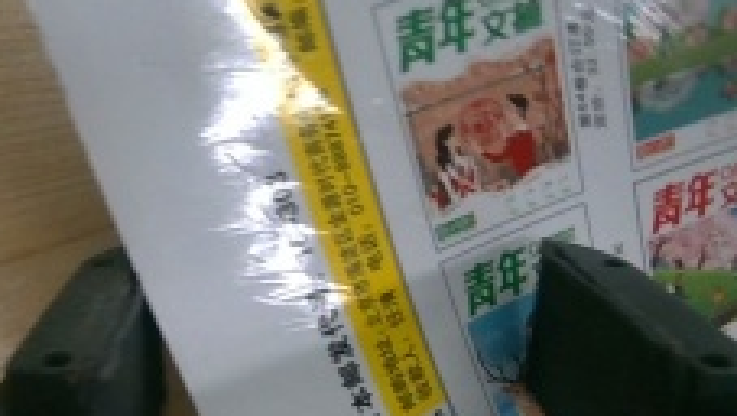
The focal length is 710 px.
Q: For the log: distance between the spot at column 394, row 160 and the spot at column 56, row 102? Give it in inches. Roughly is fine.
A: They're about 3 inches apart.
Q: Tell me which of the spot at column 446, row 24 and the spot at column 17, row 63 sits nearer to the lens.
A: Pretty sure it's the spot at column 446, row 24.
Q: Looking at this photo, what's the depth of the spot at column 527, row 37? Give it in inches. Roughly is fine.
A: Maybe 4 inches.
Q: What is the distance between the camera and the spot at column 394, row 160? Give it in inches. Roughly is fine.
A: Roughly 4 inches.
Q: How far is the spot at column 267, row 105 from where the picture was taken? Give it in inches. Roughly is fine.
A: 4 inches, roughly.
